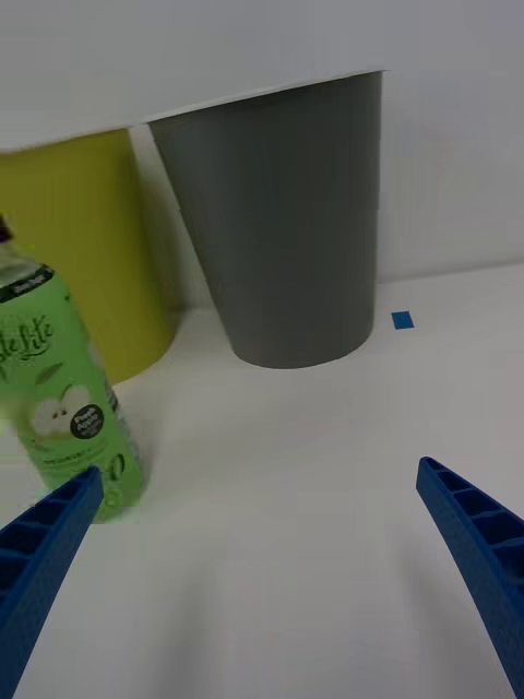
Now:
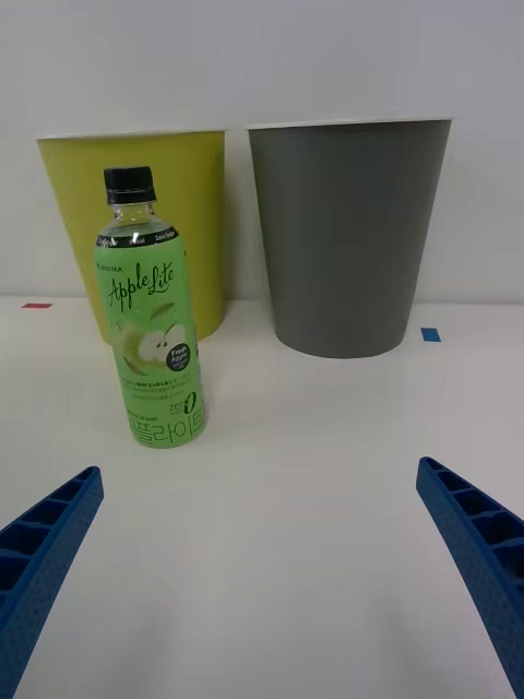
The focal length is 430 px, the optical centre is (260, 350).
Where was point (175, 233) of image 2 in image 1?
[45, 275]
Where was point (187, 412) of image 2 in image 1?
[115, 478]
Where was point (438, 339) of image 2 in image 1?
[410, 324]
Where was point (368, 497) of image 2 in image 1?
[338, 558]
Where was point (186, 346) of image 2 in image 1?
[94, 407]
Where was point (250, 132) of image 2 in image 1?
[150, 125]
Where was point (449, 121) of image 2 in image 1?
[380, 73]
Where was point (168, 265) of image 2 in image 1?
[41, 320]
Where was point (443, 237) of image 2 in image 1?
[403, 205]
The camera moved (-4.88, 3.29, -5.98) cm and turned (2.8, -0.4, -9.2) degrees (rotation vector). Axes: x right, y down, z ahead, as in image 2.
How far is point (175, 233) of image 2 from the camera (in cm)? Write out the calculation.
Same point in image 1: (45, 275)
Lens distortion: small
Corrected for the turn = (45, 275) rotated by (-2.8, 0.4, 9.2) degrees = (64, 264)
Disparity in x = 64 - 175 = -111 px
Pixels from centre = 64 - 260 = -196 px
Depth = (focal length * move right - pixels from centre * move ahead) / disparity = (430 * (-4.88) - (-196) * (-5.98)) / (-111) = (-2098.4 - 1172.08) / (-111) = -3270.48 / (-111) = 29.5 cm
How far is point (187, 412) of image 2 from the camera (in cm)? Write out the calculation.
Same point in image 1: (115, 478)
Lens distortion: small
Corrected for the turn = (115, 478) rotated by (-2.8, 0.4, 9.2) degrees = (96, 476)
Disparity in x = 96 - 187 = -91 px
Pixels from centre = 96 - 260 = -164 px
Depth = (focal length * move right - pixels from centre * move ahead) / disparity = (430 * (-4.88) - (-164) * (-5.98)) / (-91) = (-2098.4 - 980.72) / (-91) = -3079.12 / (-91) = 33.8 cm
